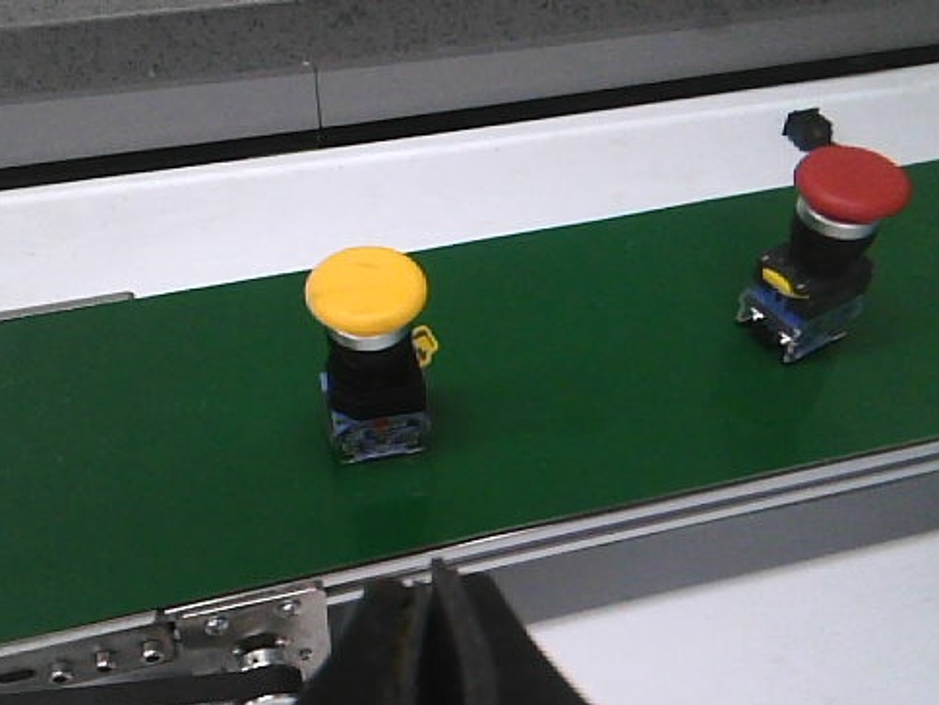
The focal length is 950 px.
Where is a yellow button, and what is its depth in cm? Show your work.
Pixel: (364, 291)
Opposite edges: (304, 291), (426, 291)
Size in the image = 426 - 304 = 122 px
Actual size ≈ 3.8 cm
Depth = focal length × actual size / size in the image = 950 × 3.8 / 122 = 29.6 cm
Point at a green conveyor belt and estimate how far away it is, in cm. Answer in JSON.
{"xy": [136, 459], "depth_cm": 35.0}
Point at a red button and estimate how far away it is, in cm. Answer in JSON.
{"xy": [854, 184], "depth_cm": 32.9}
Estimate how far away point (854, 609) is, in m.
0.390
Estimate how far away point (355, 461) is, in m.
0.349
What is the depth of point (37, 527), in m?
0.331
